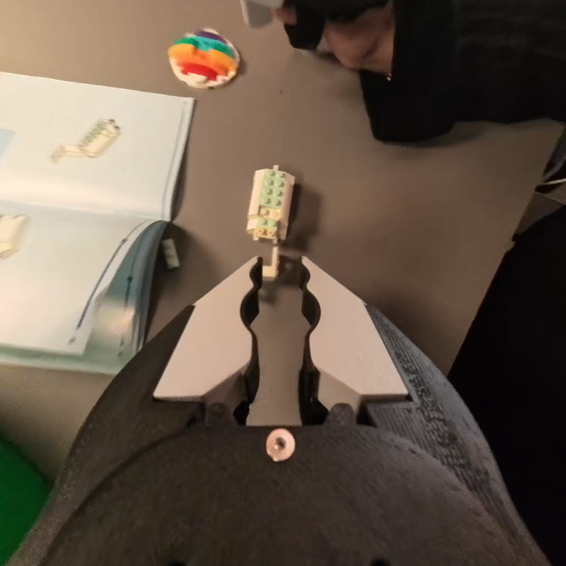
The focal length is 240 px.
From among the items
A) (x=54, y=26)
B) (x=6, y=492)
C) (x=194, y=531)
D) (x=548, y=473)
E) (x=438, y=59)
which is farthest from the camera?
(x=54, y=26)

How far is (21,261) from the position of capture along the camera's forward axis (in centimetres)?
13.2

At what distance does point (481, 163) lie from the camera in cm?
23.0

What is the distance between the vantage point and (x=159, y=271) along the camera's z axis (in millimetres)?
190

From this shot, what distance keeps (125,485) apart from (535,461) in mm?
247

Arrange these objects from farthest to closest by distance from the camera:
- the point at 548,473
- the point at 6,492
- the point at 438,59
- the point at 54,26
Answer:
the point at 54,26
the point at 438,59
the point at 548,473
the point at 6,492

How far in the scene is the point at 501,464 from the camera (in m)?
0.174

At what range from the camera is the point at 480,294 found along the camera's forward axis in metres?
0.204

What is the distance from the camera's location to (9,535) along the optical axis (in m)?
0.117

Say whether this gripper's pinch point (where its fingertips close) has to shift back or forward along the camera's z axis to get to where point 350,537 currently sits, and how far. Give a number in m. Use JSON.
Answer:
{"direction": "back", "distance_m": 0.113}

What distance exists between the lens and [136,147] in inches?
8.20

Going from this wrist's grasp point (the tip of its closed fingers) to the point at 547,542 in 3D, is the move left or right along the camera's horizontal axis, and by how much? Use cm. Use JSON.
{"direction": "right", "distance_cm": 16.6}

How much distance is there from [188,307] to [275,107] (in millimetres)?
225

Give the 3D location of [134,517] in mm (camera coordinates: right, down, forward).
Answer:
(-25, 40, 41)

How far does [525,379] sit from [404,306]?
95 mm

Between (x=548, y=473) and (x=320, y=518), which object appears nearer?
(x=320, y=518)

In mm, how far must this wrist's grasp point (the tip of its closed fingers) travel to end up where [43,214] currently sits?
161

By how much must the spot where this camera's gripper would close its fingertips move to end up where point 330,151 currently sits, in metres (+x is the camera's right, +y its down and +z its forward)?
(0.044, -0.109, 0.071)

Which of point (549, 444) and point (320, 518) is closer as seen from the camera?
point (320, 518)

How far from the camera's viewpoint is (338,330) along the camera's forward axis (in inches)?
3.30

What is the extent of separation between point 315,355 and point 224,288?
51 millimetres

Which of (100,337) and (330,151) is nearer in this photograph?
(100,337)

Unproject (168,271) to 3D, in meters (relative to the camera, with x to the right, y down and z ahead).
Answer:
(-0.092, -0.009, 0.191)

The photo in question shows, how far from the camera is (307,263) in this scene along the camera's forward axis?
125mm

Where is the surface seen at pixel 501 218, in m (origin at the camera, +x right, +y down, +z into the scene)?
(0.203, -0.060, 0.220)

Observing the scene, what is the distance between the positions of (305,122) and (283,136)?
0.091ft

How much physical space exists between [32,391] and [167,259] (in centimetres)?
12.9
